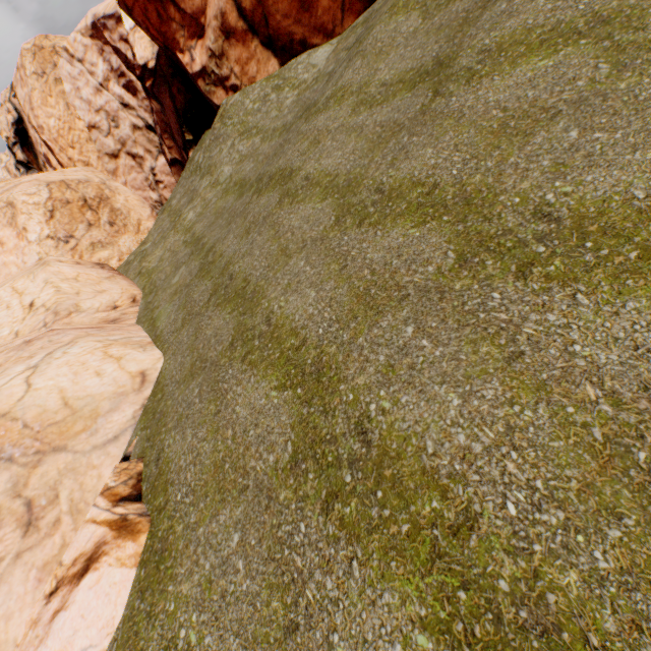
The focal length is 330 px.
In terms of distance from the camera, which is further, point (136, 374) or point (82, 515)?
point (136, 374)

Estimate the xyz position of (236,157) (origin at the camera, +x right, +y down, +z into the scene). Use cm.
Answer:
(-480, -908, 1755)

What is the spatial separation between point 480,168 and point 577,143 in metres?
1.08

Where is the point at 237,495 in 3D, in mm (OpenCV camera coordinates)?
(-1089, 2108, 4027)

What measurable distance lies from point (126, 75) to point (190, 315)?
51039 mm

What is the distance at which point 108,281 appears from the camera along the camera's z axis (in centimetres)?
1562

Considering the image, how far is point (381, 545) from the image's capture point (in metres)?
2.74

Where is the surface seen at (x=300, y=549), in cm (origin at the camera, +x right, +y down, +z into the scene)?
(-24, 218, 317)

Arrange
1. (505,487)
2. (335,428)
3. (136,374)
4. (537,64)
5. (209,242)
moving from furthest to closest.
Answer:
(209,242) → (136,374) → (537,64) → (335,428) → (505,487)

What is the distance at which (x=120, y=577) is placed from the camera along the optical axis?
14.3 ft

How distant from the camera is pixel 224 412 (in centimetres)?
510

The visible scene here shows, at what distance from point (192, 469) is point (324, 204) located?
18.1 ft

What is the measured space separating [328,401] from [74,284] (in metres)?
15.6

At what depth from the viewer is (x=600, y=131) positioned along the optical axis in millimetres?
3723

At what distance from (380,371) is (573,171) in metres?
3.13

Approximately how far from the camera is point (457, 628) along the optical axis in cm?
222

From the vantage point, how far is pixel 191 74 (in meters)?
21.8

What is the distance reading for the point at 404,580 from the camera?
2520 millimetres

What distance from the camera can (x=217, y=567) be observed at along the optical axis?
364 centimetres

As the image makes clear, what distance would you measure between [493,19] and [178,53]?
24.0m

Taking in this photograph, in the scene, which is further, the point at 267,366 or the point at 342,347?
the point at 267,366

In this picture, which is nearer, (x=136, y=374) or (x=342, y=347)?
(x=342, y=347)

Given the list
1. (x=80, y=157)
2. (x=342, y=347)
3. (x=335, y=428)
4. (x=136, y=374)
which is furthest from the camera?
(x=80, y=157)
